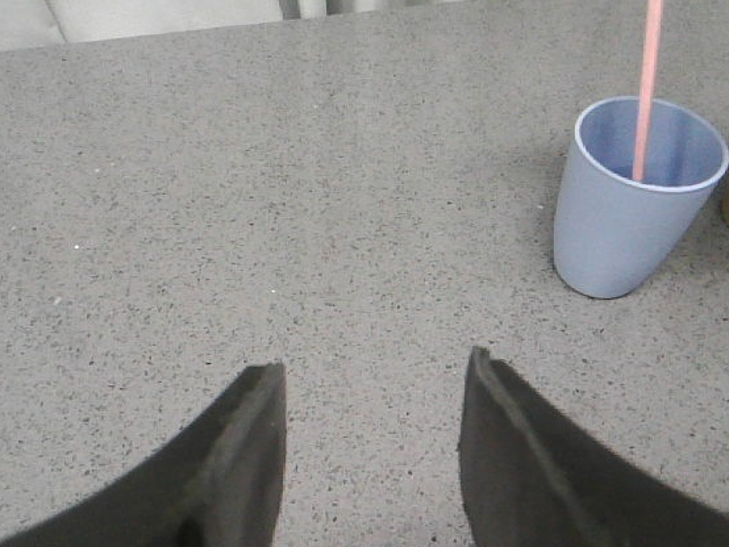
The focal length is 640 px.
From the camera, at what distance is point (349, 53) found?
579mm

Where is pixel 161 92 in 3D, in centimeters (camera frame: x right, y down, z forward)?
(-16.9, -15.1, 53.8)

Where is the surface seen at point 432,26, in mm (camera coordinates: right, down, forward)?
(65, -236, 610)

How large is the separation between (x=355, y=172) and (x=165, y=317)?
17.4cm

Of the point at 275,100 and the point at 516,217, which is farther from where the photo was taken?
the point at 275,100

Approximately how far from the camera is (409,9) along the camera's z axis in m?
0.630

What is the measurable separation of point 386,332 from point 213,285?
0.113 metres

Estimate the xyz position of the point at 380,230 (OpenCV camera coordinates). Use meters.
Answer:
(0.011, -0.029, 0.439)

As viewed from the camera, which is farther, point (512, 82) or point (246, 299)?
point (512, 82)

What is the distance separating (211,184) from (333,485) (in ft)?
0.790

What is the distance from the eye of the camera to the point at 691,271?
1.366 feet

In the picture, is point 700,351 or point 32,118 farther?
point 32,118

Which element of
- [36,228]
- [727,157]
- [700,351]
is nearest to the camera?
[727,157]

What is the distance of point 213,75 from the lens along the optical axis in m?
0.554

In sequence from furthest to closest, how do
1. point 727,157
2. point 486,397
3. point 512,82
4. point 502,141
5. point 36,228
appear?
point 512,82, point 502,141, point 36,228, point 727,157, point 486,397

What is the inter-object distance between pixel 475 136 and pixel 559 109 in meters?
0.081

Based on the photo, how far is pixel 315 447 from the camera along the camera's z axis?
0.339 meters

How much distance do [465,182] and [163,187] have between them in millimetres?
218

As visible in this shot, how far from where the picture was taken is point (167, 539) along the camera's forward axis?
67 mm

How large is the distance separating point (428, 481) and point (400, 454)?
0.77 inches

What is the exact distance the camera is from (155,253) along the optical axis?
0.424 metres

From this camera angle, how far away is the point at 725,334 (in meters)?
0.385

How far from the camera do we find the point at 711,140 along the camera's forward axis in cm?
33.9
